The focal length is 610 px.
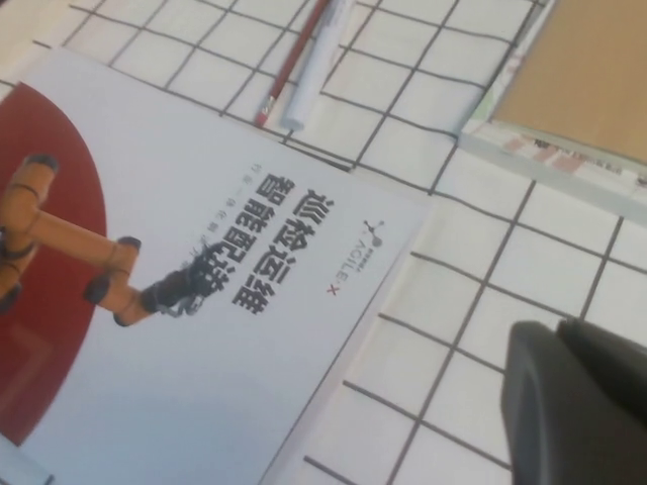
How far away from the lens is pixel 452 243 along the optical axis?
328mm

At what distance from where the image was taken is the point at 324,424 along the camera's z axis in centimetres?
29.0

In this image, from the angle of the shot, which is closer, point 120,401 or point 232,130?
point 120,401

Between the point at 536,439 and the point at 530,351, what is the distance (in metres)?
0.014

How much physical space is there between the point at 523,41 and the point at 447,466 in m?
0.246

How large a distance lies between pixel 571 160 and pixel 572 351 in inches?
9.90

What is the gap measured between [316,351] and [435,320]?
0.202 feet

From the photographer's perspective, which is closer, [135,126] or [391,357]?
[391,357]

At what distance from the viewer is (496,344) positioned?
29.9 cm

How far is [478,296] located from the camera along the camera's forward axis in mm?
312

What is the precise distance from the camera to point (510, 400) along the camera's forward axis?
11.5 cm

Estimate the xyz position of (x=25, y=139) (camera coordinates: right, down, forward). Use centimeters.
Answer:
(-18.3, -6.9, 39.0)

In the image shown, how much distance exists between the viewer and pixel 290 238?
0.336m

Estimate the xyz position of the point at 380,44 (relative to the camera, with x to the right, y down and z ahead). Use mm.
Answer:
(43, -134, 402)

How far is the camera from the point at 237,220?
1.133ft

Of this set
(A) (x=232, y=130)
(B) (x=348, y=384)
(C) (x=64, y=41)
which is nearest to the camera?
(B) (x=348, y=384)

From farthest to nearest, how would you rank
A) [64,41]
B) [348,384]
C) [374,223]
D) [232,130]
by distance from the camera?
1. [64,41]
2. [232,130]
3. [374,223]
4. [348,384]

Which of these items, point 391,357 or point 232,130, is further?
point 232,130

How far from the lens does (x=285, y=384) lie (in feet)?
0.979

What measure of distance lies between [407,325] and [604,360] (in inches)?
8.39

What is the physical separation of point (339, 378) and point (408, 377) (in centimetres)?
3.4

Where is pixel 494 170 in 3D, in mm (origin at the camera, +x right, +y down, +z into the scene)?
(101, -45, 345)

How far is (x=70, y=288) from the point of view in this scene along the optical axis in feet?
1.107
